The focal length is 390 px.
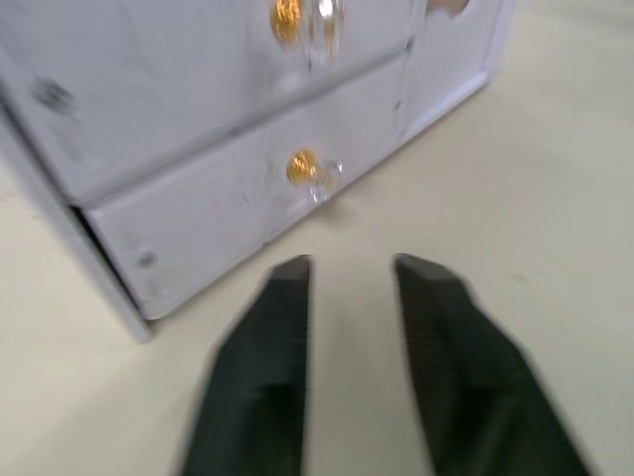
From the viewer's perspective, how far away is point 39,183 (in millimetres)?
95

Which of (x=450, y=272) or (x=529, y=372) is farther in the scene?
(x=450, y=272)

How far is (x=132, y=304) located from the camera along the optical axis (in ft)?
0.440

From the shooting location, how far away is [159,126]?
4.01 inches

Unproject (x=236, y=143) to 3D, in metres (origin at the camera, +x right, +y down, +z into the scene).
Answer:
(-0.025, -0.029, 0.123)

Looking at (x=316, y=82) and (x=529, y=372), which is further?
(x=316, y=82)

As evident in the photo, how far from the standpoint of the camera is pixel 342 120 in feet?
0.516

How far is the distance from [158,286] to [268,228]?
47 millimetres

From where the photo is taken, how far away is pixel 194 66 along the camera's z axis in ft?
0.329

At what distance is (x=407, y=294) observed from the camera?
0.090m

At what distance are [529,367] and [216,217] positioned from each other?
4.08 inches

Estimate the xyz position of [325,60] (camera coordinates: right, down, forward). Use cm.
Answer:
(0.3, -5.9, 13.1)

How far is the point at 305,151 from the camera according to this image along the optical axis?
150mm

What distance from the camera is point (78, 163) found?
0.303 feet

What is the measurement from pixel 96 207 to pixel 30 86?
3.2cm

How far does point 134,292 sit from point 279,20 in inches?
3.73

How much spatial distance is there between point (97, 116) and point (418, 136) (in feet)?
0.645

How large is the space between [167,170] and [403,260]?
69 millimetres

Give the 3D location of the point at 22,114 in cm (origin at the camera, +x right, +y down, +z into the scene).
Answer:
(-6.1, -2.5, 8.1)

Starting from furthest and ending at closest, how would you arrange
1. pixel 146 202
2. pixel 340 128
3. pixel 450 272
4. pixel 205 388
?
pixel 340 128 → pixel 146 202 → pixel 450 272 → pixel 205 388

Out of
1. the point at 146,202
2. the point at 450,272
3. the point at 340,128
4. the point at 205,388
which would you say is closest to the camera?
the point at 205,388

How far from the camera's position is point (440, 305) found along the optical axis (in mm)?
73

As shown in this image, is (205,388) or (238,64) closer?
(205,388)
